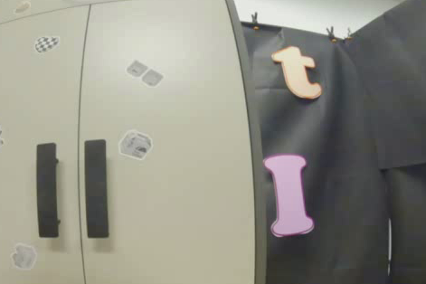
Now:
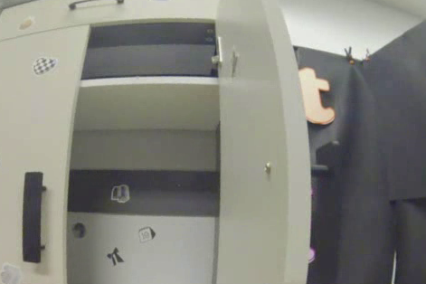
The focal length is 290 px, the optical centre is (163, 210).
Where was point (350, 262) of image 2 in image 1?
[347, 231]
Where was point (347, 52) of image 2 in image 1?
[329, 31]
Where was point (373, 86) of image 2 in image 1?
[357, 62]
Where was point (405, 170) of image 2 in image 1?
[393, 141]
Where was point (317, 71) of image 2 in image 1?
[302, 50]
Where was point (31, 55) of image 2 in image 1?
[30, 35]
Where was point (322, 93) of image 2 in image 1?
[308, 70]
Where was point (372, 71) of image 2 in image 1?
[354, 49]
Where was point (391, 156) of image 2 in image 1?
[378, 128]
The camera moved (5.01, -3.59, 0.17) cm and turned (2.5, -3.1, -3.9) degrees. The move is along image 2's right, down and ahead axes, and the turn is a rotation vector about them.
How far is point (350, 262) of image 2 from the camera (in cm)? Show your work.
Same point in image 1: (347, 231)
Lens distortion: too large to triangulate
Estimated depth ≈ 86.8 cm
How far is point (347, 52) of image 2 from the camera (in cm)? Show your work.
Same point in image 1: (329, 31)
Lens distortion: too large to triangulate
Estimated depth ≈ 93.0 cm
